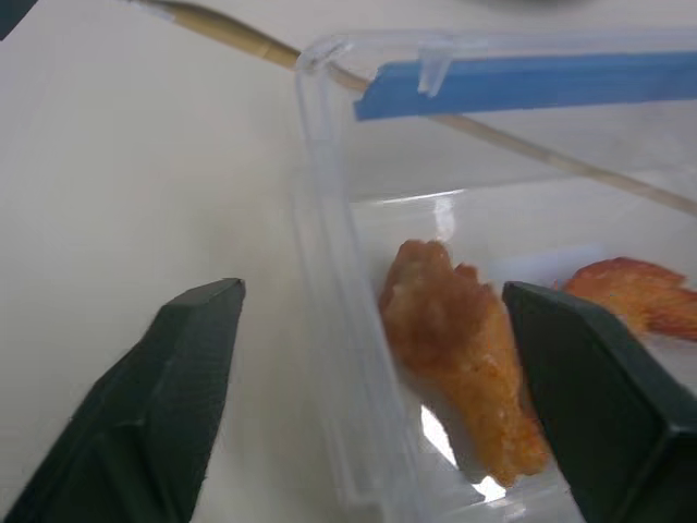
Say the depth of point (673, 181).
Roughly 18.2 cm
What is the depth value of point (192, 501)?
Roughly 6.8 cm
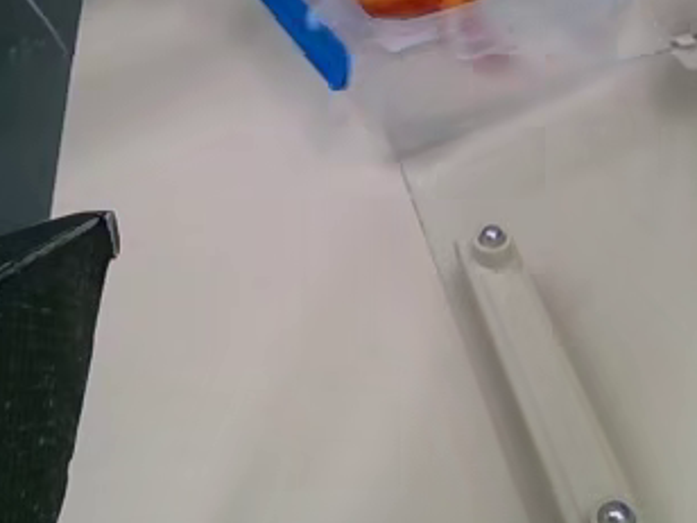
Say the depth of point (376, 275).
Roughly 33.5 cm
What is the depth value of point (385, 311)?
Roughly 32.1 cm
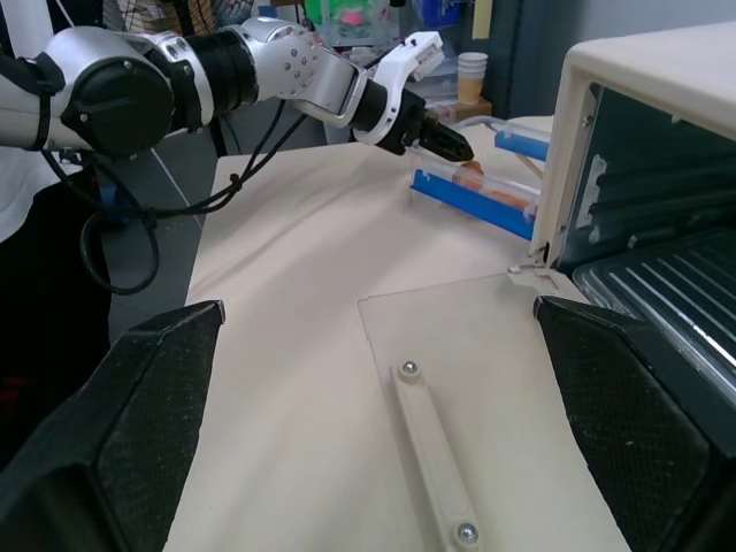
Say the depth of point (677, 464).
Roughly 6.0 cm
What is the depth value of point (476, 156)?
Roughly 59.1 cm
